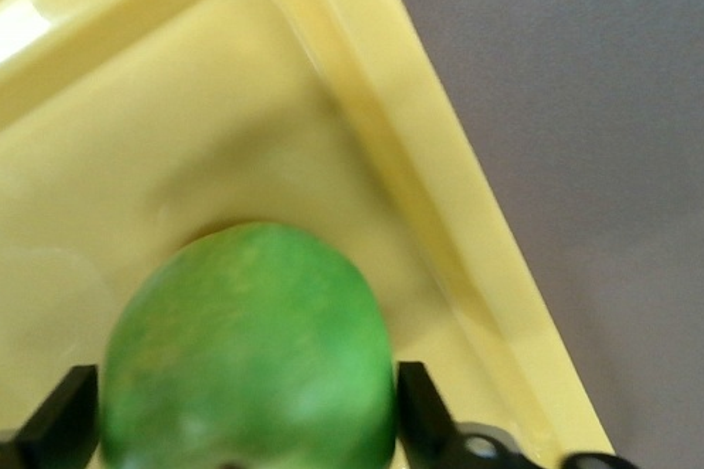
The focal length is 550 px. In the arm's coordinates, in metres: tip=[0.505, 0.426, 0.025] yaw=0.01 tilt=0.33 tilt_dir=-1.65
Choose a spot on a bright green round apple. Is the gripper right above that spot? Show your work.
Bright green round apple: pixel (247, 367)
Going straight down, the gripper lands at: (255, 317)
Offset right in the picture ~ 0.003 m
Offset up in the picture ~ 0.035 m, ignoring height (the point only appears below the landing spot because of the viewpoint)
Picture right, in the arm's axes = (cos(yaw), sin(yaw)) = (cos(0.01), sin(0.01)) = (1.000, 0.010)
Picture up, in the arm's axes = (-sin(yaw), cos(yaw)) = (-0.010, 1.000)
Move = offset right * picture right + offset up * picture up = 0.003 * (1.000, 0.010) + 0.035 * (-0.010, 1.000) = (0.003, 0.035) m
New position = tip + move = (0.505, 0.426) + (0.003, 0.035) = (0.508, 0.461) m
Length of the move = sqrt(0.003**2 + 0.035**2) = 0.035 m
Lined up (within 0.02 m)? 0.035 >= 0.02, so no
